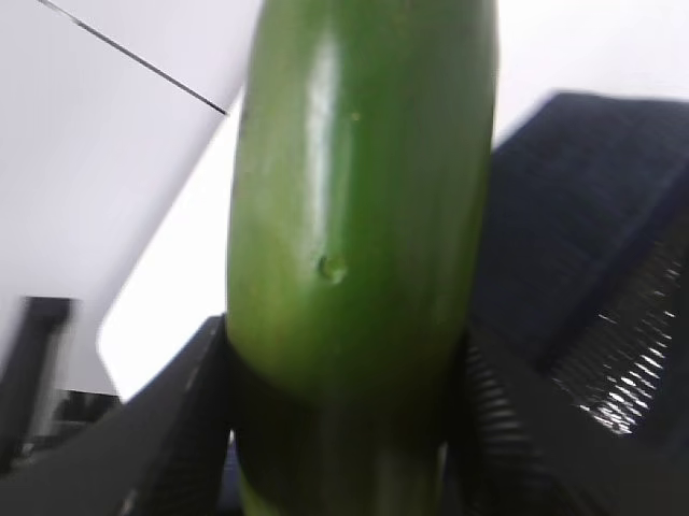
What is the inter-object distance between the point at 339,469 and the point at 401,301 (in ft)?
0.114

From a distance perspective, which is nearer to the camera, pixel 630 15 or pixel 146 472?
pixel 146 472

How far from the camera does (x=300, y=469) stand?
0.099 meters

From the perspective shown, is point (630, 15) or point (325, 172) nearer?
point (325, 172)

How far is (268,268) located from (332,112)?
0.028 metres

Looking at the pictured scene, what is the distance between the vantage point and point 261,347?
95 mm

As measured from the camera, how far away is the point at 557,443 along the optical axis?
0.240 feet

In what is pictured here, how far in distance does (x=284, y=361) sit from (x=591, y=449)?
0.161ft

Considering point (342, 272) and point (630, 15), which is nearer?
point (342, 272)

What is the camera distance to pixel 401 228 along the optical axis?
3.38 inches

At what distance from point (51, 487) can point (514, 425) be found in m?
0.062

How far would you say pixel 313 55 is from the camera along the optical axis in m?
0.083

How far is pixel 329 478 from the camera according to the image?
0.098 metres

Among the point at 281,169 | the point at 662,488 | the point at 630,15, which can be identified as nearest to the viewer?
the point at 662,488

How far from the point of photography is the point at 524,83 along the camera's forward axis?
0.403 m

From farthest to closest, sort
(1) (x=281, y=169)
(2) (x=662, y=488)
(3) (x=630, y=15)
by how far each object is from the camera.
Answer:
(3) (x=630, y=15)
(1) (x=281, y=169)
(2) (x=662, y=488)

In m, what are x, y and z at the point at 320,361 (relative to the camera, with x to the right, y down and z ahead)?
(-0.005, 0.021, 0.091)

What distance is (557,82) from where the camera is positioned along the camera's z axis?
15.14 inches

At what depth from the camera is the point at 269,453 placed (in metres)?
0.101

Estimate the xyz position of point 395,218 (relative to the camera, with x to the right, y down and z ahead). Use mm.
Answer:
(8, -3, 85)

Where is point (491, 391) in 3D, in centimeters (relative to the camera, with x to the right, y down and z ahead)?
(2.4, 2.5, 8.8)
